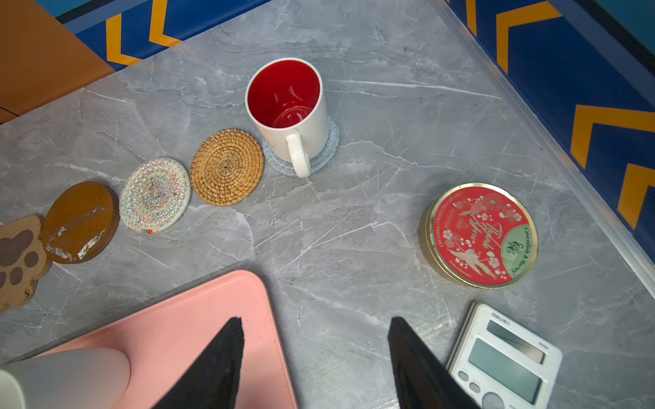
finger-to-brown wooden disc coaster @ column 81, row 222 gap: 15.8 inches
